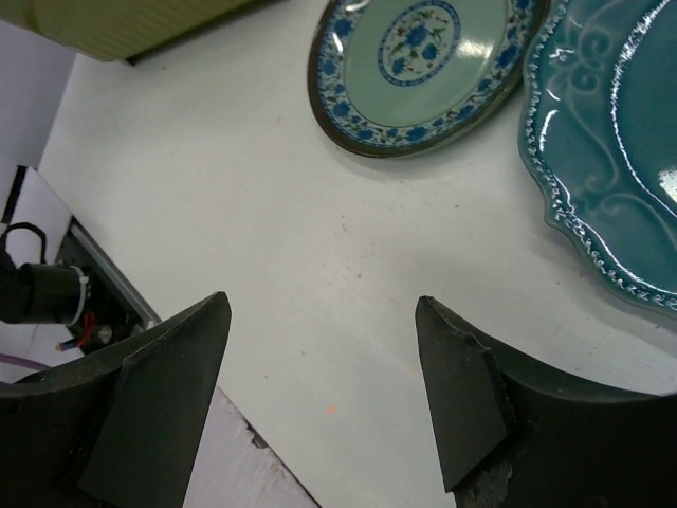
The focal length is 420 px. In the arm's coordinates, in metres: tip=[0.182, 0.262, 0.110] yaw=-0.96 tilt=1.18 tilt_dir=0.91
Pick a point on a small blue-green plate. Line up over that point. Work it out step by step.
Small blue-green plate: pixel (405, 73)
Going straight down, the gripper lands at: (431, 319)
Error right in the picture ≈ -0.008 m
Error up in the picture ≈ 0.151 m
Picture right, in the arm's axes = (cos(yaw), sin(yaw)) = (cos(-0.96), sin(-0.96)) = (0.574, -0.819)
Picture up, in the arm's axes = (-sin(yaw), cos(yaw)) = (0.819, 0.574)
Move = error right × picture right + error up × picture up = -0.008 × (0.574, -0.819) + 0.151 × (0.819, 0.574) = (0.119, 0.093) m
Target = tip + move = (0.182, 0.262) + (0.119, 0.093) = (0.301, 0.355) m
Distance to move = √(0.119² + 0.093²) = 0.151 m
Lined up to begin with (within 0.02 m)? 0.151 ≥ 0.02, so no
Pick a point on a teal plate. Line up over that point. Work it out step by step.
Teal plate: pixel (598, 138)
Going straight down, the gripper lands at: (431, 319)
Error right in the picture ≈ 0.087 m
Error up in the picture ≈ 0.074 m
Picture right, in the arm's axes = (cos(yaw), sin(yaw)) = (cos(-0.96), sin(-0.96)) = (0.574, -0.819)
Picture up, in the arm's axes = (-sin(yaw), cos(yaw)) = (0.819, 0.574)
Move = error right × picture right + error up × picture up = 0.087 × (0.574, -0.819) + 0.074 × (0.819, 0.574) = (0.111, -0.029) m
Target = tip + move = (0.182, 0.262) + (0.111, -0.029) = (0.293, 0.233) m
Distance to move = √(0.111² + (-0.029)²) = 0.115 m
Lined up to begin with (within 0.02 m)? 0.115 ≥ 0.02, so no
